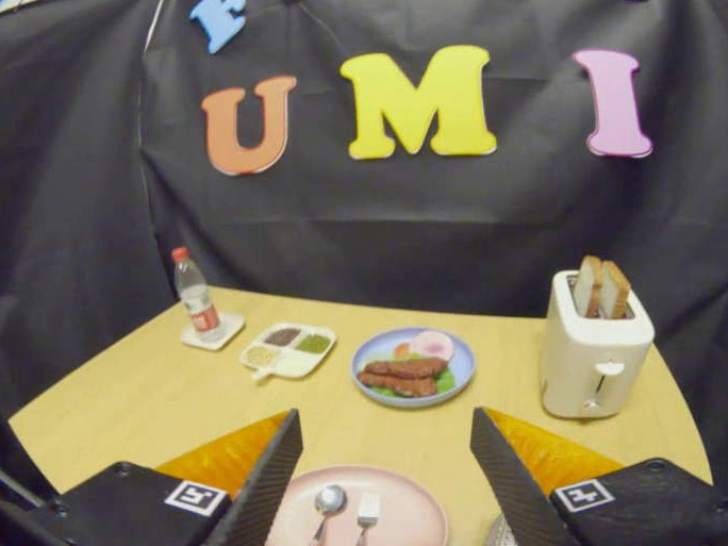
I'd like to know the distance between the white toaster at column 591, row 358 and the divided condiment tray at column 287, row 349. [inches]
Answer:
19.0 in
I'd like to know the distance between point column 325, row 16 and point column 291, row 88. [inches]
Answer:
10.1 in
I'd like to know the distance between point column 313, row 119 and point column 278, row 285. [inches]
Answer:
20.4 in
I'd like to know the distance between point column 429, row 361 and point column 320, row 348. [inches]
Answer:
7.7 in
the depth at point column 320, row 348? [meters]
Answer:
0.593 m
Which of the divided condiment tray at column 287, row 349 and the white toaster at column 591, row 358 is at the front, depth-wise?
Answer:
the white toaster
